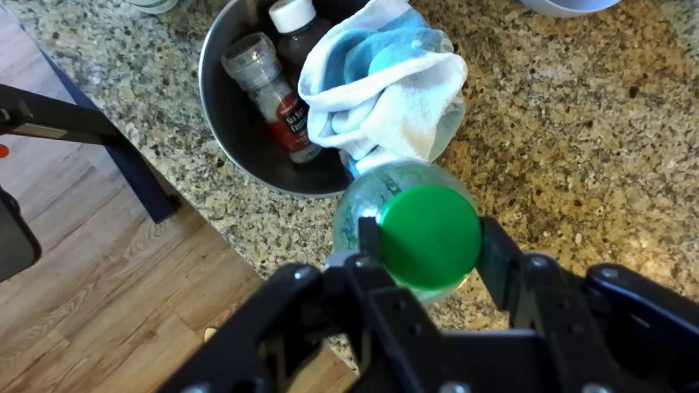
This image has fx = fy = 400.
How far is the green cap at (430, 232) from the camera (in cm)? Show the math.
Physical size ≈ 4.0 cm
Edges: (427, 185), (434, 289)
Size in pixels = √((434 - 427)² + (289 - 185)²) = 104 px
Depth = focal length × physical size / size in pixels = 400 × 4.0 / 104 = 15.4 cm
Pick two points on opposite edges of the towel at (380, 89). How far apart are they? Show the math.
Physical size ≈ 15.2 cm
Edges: (321, 39), (446, 145)
Size in pixels = √((446 - 321)² + (145 - 39)²) = 164 px
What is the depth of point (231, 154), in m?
0.332
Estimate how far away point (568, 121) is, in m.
0.521
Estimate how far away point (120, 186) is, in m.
1.293
